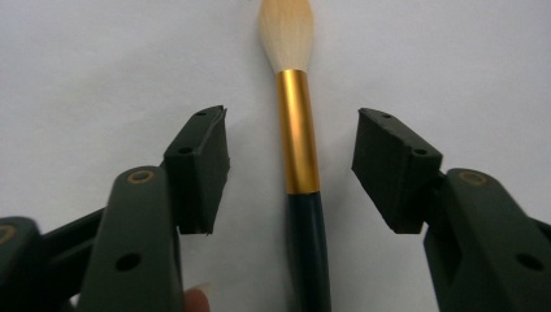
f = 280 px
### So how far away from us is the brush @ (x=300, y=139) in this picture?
The camera is separated from the brush @ (x=300, y=139) by 0.104 m.

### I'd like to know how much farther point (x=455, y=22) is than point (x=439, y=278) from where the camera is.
The depth gap between point (x=439, y=278) and the farther point (x=455, y=22) is 0.060 m.

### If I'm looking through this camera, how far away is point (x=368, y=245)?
The image puts point (x=368, y=245) at a depth of 0.118 m.

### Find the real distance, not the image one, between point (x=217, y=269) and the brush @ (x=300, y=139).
Taking depth into account, point (x=217, y=269) and the brush @ (x=300, y=139) are 0.061 m apart.

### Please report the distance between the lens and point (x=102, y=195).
The depth at point (x=102, y=195) is 0.110 m.

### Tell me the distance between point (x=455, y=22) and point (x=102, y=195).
Between point (x=455, y=22) and point (x=102, y=195), the distance is 0.167 m.

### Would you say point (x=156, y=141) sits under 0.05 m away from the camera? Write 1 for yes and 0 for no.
0

